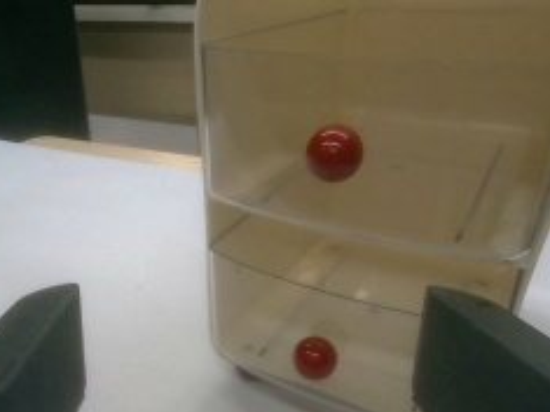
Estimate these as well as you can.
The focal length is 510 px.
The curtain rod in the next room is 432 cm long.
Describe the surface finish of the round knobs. The knobs have a smooth, glossy finish with shiny highlights.
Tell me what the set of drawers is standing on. on a white surface
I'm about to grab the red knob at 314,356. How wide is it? 16 mm
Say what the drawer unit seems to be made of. The drawer unit seems to be made of clear plastic.
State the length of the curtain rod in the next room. The curtain rod is 432 cm long.
